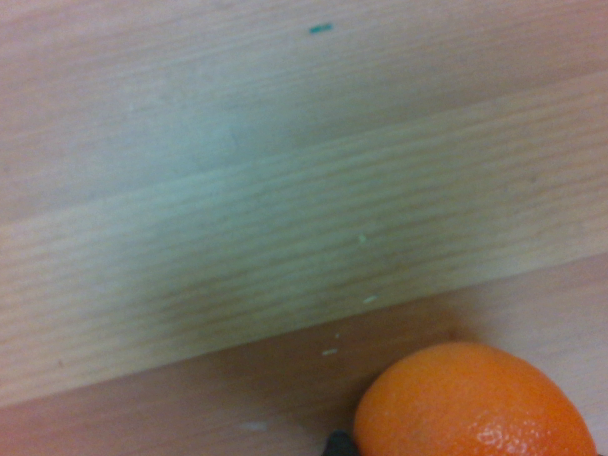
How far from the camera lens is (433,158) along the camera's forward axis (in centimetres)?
13.3

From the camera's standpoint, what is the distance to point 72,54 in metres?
0.12

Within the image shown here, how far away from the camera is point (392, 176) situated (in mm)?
133

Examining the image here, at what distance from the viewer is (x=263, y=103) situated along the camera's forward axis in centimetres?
12.8

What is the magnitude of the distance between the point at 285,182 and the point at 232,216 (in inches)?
0.54

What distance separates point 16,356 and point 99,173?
44mm

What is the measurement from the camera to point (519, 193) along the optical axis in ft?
0.44

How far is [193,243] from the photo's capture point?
5.20 inches

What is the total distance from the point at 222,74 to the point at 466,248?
2.58 inches

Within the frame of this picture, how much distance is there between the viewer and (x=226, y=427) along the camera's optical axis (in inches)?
5.47

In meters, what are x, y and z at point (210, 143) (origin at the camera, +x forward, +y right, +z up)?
(0.129, -0.020, 0.018)

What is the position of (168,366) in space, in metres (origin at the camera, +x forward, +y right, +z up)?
(0.137, -0.030, -0.031)

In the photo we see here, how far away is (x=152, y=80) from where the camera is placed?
0.13m

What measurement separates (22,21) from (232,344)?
8.0 cm

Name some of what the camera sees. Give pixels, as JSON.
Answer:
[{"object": "tangerine", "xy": [476, 412]}]
